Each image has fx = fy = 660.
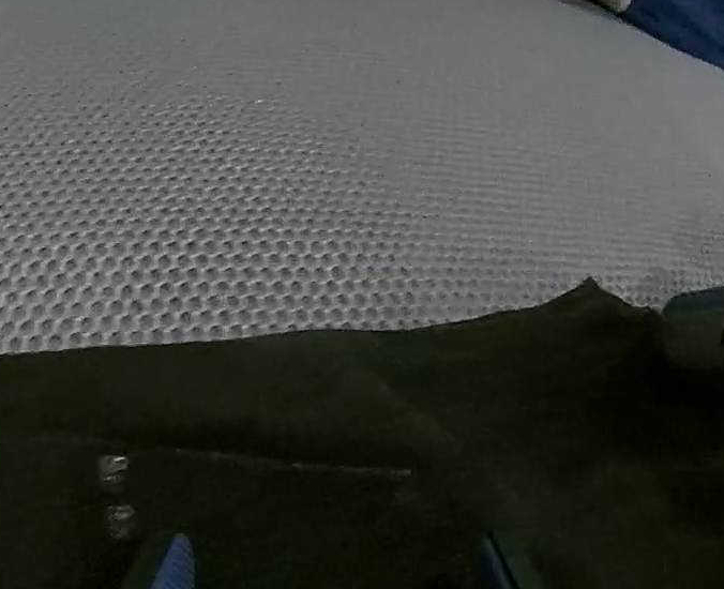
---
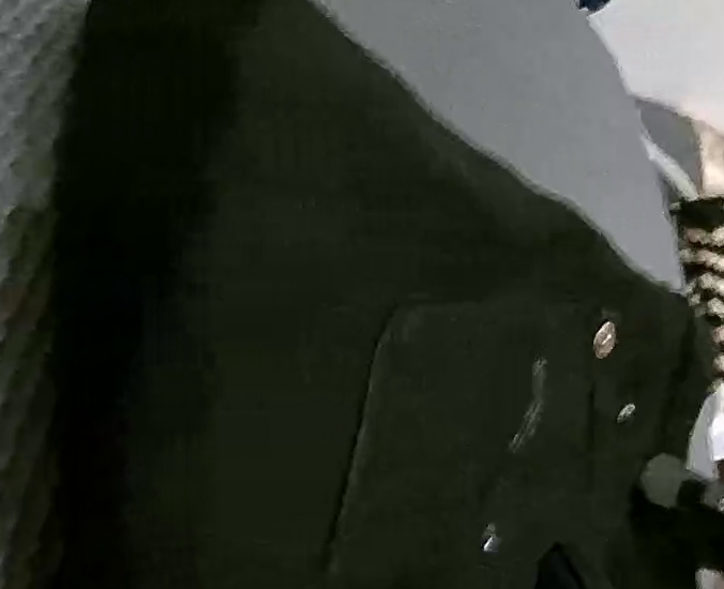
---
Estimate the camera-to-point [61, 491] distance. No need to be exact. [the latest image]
11 centimetres.

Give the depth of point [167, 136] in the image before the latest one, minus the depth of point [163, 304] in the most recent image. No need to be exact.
13 centimetres.

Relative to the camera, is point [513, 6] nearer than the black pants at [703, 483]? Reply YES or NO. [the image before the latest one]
NO.

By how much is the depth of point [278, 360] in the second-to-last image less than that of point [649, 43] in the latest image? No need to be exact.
65 centimetres.

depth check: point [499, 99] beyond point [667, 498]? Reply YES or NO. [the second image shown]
YES.

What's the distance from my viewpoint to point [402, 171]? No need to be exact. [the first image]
26 centimetres.

